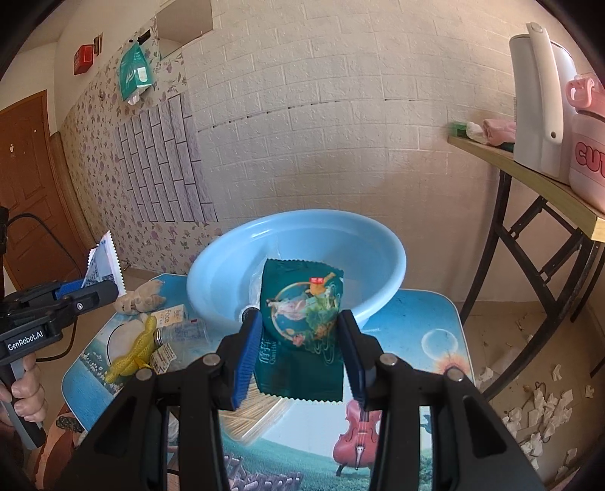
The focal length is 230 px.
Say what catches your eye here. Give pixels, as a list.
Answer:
- wooden door [27, 181]

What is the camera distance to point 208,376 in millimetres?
66

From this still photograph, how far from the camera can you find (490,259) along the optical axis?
1.854ft

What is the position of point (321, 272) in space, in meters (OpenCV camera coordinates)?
(0.012, 0.009, 0.123)

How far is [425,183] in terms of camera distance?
2.064ft

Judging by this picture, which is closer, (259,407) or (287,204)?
(259,407)

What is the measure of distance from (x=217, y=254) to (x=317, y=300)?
230 millimetres

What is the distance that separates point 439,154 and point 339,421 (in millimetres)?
719

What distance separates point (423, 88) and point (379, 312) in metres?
0.64

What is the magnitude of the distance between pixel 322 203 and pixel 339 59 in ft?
1.62

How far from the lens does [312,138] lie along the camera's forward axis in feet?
2.18

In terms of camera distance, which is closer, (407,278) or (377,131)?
(377,131)

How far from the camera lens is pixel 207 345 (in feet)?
0.88

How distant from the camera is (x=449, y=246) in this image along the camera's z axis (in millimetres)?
714

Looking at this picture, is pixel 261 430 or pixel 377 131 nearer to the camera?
pixel 261 430

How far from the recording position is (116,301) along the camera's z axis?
31.5cm

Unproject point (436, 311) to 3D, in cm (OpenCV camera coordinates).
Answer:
(18.6, 7.6, 27.1)

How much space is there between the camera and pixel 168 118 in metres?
0.73
